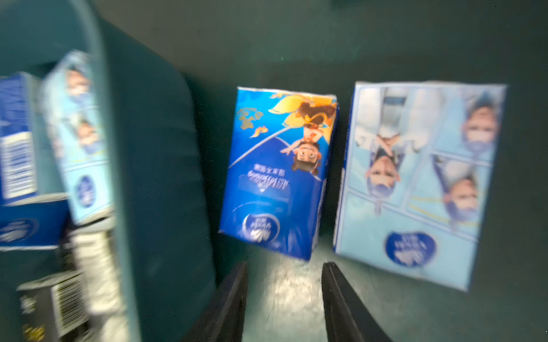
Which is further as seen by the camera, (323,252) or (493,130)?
(323,252)

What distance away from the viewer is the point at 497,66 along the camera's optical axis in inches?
3.56

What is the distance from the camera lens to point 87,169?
9.7 centimetres

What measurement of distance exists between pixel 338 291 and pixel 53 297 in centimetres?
18.0

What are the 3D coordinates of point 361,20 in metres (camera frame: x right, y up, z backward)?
(0.048, 0.078, -0.108)

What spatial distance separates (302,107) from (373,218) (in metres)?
0.056

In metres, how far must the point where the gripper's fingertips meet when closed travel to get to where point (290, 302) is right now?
0.044

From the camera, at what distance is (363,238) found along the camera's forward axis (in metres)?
0.084

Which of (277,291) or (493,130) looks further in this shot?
(277,291)

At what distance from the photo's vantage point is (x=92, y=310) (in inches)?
3.18

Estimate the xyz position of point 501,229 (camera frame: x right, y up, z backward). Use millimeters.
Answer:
(108, -27, -92)

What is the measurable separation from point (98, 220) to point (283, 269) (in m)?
0.107

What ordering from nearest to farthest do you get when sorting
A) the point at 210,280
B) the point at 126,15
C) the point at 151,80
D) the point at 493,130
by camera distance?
the point at 493,130, the point at 151,80, the point at 210,280, the point at 126,15

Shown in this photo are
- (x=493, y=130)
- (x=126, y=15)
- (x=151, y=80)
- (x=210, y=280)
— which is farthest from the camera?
(x=126, y=15)

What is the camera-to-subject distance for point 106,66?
0.077m

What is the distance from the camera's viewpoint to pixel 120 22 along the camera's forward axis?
0.166 meters

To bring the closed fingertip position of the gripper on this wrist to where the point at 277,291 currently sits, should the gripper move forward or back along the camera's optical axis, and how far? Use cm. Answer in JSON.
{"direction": "forward", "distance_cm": 3.3}

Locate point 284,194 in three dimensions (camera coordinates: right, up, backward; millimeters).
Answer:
(4, -12, -94)

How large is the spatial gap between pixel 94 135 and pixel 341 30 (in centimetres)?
14.1

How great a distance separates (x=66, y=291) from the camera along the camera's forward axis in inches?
5.08

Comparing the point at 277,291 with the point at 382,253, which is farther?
the point at 277,291

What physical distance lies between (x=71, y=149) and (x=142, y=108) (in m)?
0.048

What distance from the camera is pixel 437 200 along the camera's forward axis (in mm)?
76

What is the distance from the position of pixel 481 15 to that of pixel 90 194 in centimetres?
21.0

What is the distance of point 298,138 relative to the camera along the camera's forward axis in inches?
3.59

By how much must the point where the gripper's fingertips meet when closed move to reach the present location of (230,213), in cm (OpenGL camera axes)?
(-2.6, 2.8, -0.9)

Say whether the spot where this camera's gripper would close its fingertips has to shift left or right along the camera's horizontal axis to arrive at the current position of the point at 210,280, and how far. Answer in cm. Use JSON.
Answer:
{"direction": "left", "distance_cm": 4.3}
